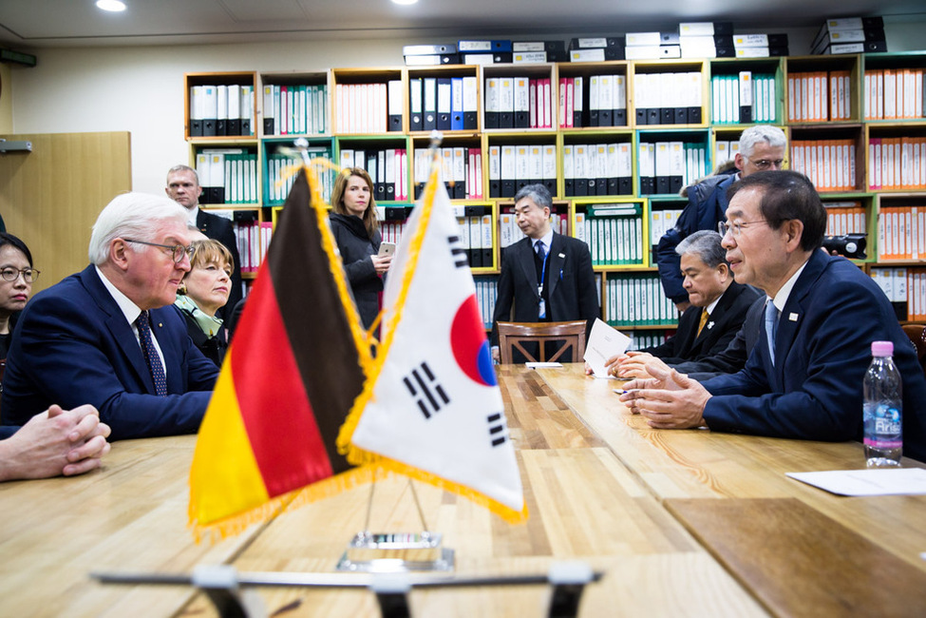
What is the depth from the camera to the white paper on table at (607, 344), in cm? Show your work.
Opposite edges: (620, 332), (593, 375)
True size parallel to the image plane ≈ 19.5 cm
Size in the image = √((620 - 593)² + (375 - 332)²) = 51 px
Focal length ≈ 660 px
Distance = focal length · true size / size in the image = 660 · 19.5 / 51 = 252.4 cm
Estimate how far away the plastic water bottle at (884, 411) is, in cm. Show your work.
Opposite edges: (883, 341), (882, 467)
True size parallel to the image plane ≈ 22.8 cm
Size in the image = √((883 - 882)² + (467 - 341)²) = 126 px
Distance = focal length · true size / size in the image = 660 · 22.8 / 126 = 119.4 cm
